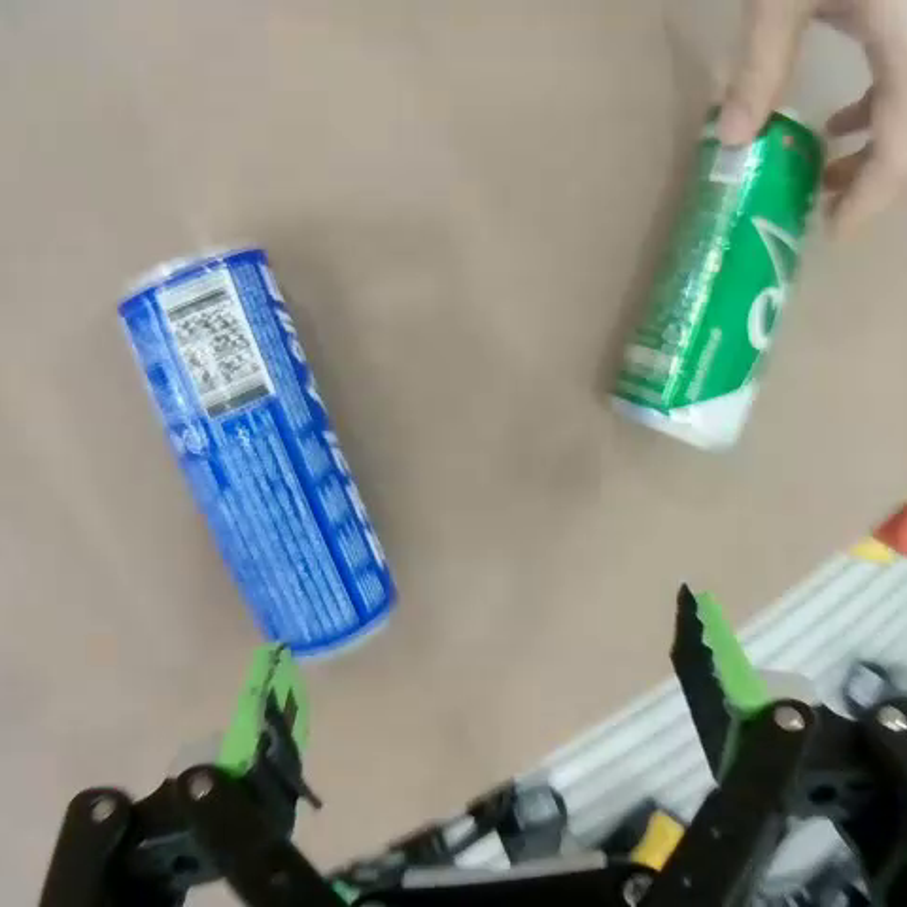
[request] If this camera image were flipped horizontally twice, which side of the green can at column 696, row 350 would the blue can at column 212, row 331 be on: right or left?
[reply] left
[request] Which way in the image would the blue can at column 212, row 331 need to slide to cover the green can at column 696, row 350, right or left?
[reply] right
